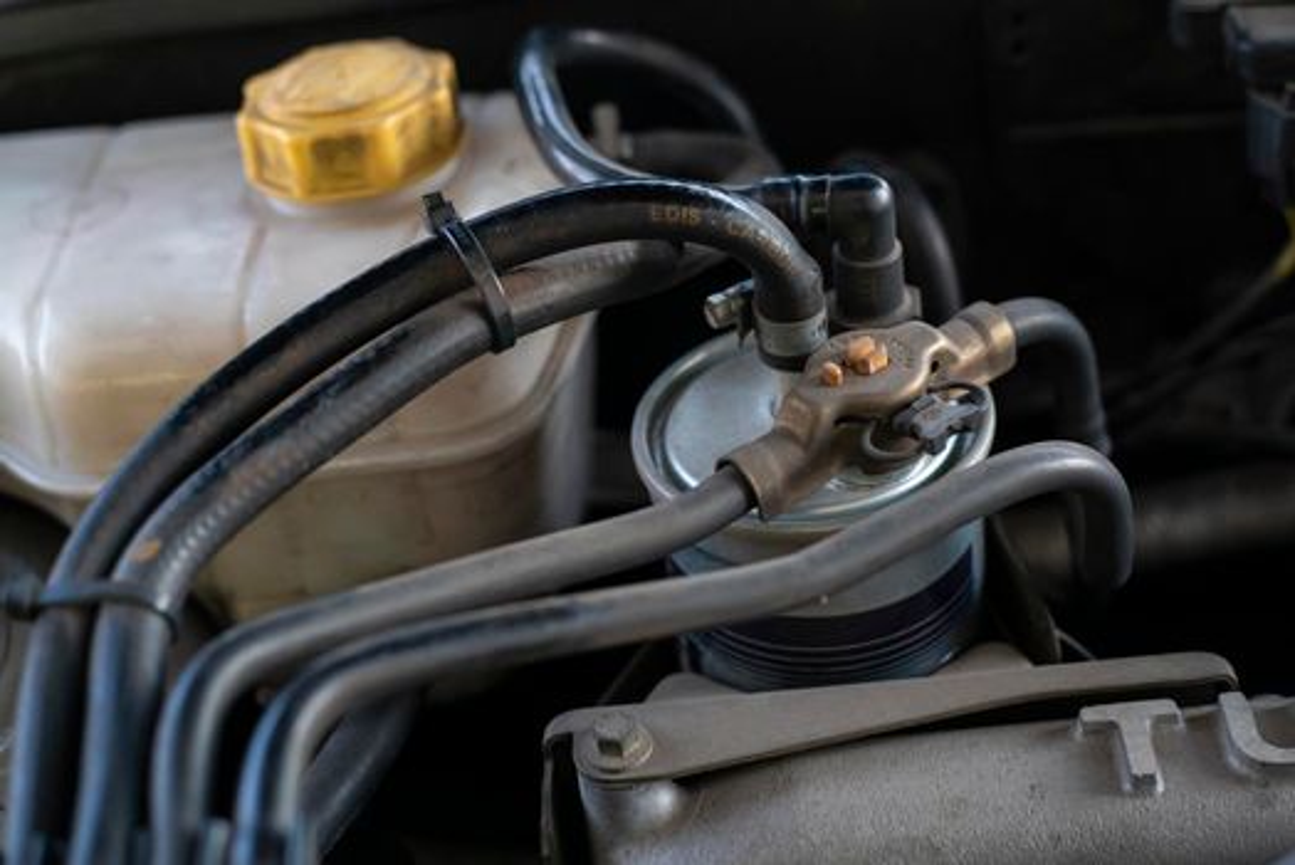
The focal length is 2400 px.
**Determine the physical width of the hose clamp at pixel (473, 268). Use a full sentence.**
The true width of the hose clamp at pixel (473, 268) is 0.6 cm.

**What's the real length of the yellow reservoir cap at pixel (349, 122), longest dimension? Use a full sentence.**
The maximum extent of the yellow reservoir cap at pixel (349, 122) is roughly 6.0 cm.

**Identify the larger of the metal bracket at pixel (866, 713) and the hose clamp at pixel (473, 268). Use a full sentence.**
The bigger of the two, the metal bracket at pixel (866, 713) or the hose clamp at pixel (473, 268), is the metal bracket.

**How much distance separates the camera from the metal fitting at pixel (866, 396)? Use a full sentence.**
Seen from the camera, the metal fitting at pixel (866, 396) lies at a depth of 53.3 cm.

